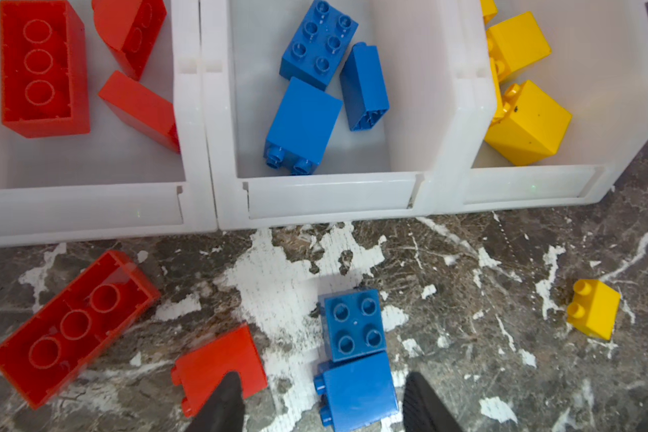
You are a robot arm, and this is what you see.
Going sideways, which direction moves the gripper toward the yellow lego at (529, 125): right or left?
Right.
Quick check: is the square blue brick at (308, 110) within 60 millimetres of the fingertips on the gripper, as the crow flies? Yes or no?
No.
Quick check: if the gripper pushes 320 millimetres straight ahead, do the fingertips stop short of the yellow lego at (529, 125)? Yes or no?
No.
